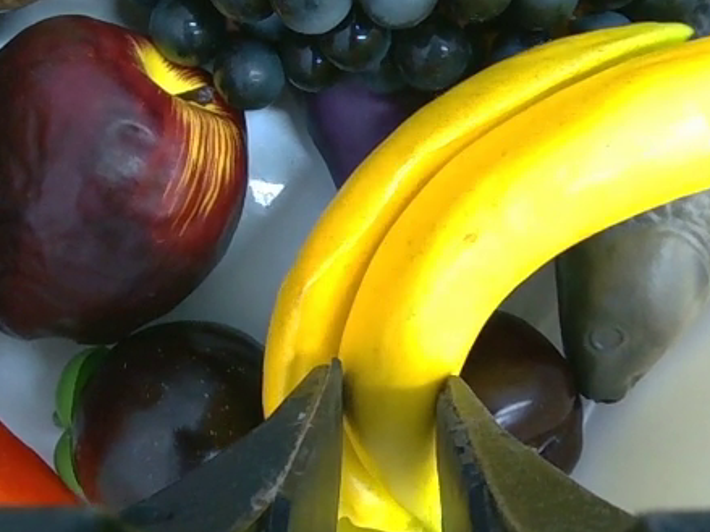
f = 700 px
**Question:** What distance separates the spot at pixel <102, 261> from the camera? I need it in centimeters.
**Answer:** 17.0 cm

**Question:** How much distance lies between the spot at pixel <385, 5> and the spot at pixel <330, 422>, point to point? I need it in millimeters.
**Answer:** 91 mm

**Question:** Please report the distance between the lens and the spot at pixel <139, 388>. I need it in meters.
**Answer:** 0.183 m

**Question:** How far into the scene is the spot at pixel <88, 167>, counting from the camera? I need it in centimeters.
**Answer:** 16.0 cm

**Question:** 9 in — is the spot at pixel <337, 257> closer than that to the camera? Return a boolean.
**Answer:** true

